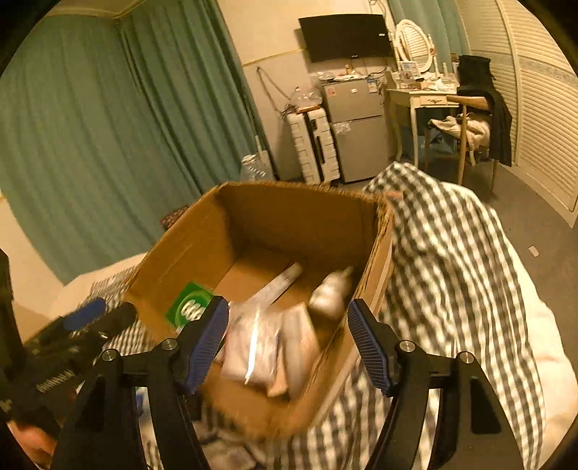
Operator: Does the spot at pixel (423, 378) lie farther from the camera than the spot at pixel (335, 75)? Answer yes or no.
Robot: No
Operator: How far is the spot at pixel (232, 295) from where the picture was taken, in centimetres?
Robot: 36.6 cm
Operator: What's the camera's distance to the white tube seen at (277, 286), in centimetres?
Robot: 33.6 cm
